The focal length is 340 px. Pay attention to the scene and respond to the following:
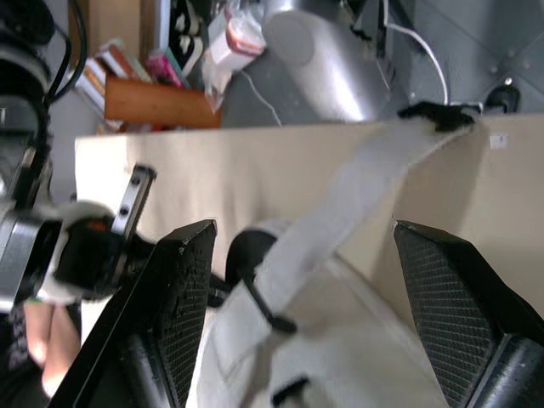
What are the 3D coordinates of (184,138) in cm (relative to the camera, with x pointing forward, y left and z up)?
(24.6, 6.5, 4.9)

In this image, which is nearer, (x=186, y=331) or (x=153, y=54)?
(x=186, y=331)

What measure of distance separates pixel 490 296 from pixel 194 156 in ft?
0.67

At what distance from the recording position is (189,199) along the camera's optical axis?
241mm

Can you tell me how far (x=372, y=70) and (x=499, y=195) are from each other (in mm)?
262

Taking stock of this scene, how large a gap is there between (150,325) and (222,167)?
0.16 m

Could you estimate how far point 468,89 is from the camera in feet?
2.20

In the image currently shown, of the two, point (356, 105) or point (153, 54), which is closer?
point (356, 105)

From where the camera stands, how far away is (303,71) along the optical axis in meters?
0.33

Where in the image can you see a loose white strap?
(340,230)

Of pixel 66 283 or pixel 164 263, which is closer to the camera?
pixel 164 263

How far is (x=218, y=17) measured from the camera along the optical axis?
1.12m

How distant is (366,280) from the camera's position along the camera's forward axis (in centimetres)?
12.8

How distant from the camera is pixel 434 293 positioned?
78 millimetres

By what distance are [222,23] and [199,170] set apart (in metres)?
1.05

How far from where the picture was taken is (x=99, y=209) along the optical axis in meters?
0.21

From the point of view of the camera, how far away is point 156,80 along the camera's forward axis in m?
1.22

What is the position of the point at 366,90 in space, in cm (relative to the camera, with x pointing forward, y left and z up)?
(33.0, -9.3, 11.3)
